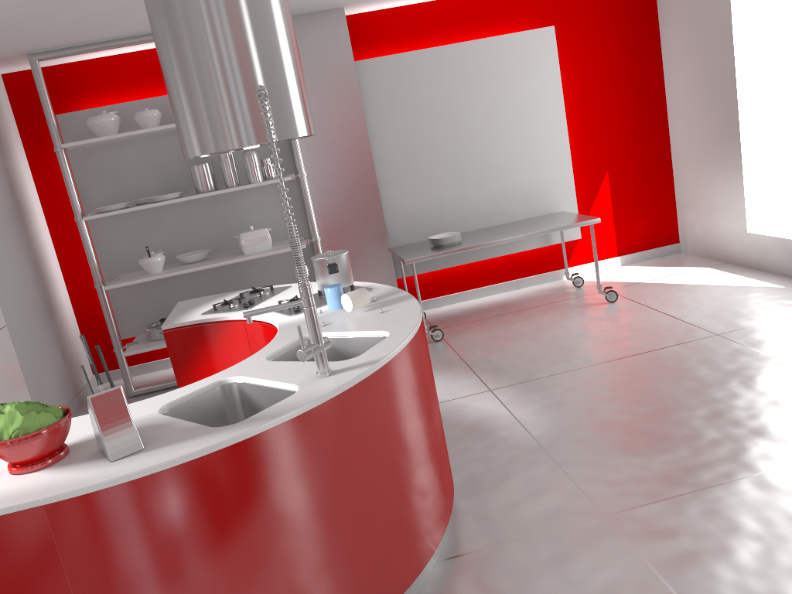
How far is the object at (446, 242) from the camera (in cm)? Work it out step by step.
Edges: (429, 242), (460, 241)
True size ≈ 24.3 cm
Size in pixels = √((460 − 429)² + (242 − 241)²) = 31 px
Focal length ≈ 690 px
Depth = focal length × true size / size in pixels = 690 × 24.3 / 31 = 540.9 cm
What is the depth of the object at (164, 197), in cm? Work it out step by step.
Edges: (147, 198), (182, 191)
True size ≈ 26.2 cm
Size in pixels = √((182 − 147)² + (198 − 191)²) = 36 px
Depth = focal length × true size / size in pixels = 690 × 26.2 / 36 = 502.2 cm
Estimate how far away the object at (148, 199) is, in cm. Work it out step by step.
Edges: (133, 202), (168, 197)
True size ≈ 27.2 cm
Size in pixels = √((168 − 133)² + (202 − 197)²) = 35 px
Depth = focal length × true size / size in pixels = 690 × 27.2 / 35 = 536.2 cm
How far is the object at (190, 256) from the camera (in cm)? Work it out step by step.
Edges: (176, 258), (209, 251)
True size ≈ 26.5 cm
Size in pixels = √((209 − 176)² + (258 − 251)²) = 34 px
Depth = focal length × true size / size in pixels = 690 × 26.5 / 34 = 537.8 cm
